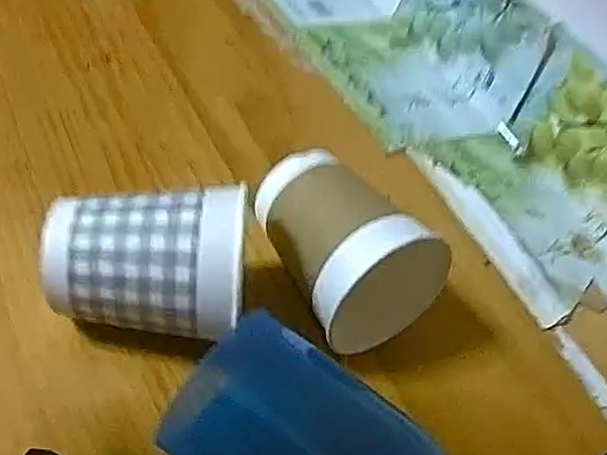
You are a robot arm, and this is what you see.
If the brown-sleeved paper cup @ column 368, row 268 stays put and the white cup @ column 156, row 264 is nudged so they touch, which way is the white cup @ column 156, row 264 nudged, left or right, as the camera sees it?
Answer: right
If a cursor that belongs on the blue plastic cup @ column 268, row 423 sat on the white cup @ column 156, row 264 instead, which way would it be off, left or right?
Answer: left
If a sheet were pulled sideways across the picture so it covered the brown-sleeved paper cup @ column 368, row 268 before the blue plastic cup @ column 268, row 423, which side would it come from, left or right?
Answer: right
